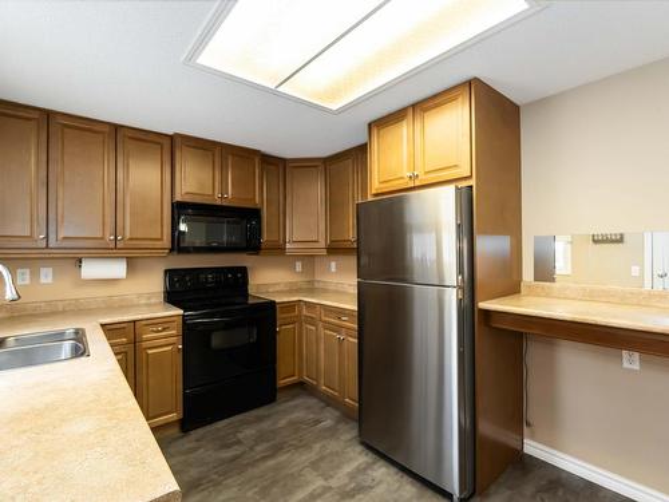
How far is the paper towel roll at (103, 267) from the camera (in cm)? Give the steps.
Edges: (80, 268), (127, 268)
Real size ≈ 34.0 cm
Size in pixels = 127 - 80 = 47 px
Focal length ≈ 350 px
Depth = focal length × real size / size in pixels = 350 × 34.0 / 47 = 253.2 cm
